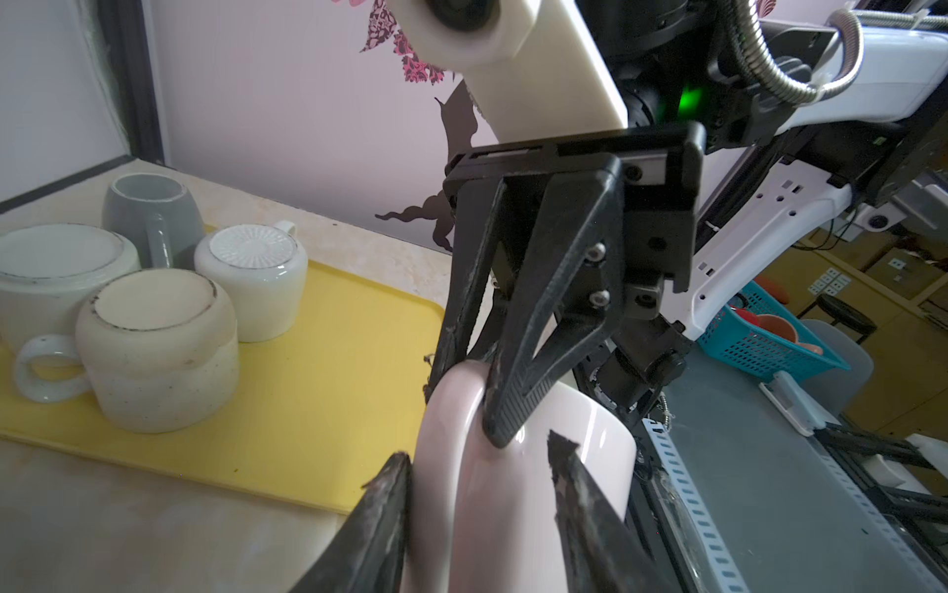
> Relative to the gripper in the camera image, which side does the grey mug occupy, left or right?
left
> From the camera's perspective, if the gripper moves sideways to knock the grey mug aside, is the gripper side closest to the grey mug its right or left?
left
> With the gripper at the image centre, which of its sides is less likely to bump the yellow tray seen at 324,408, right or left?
right
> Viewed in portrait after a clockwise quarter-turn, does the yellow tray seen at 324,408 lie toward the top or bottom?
top
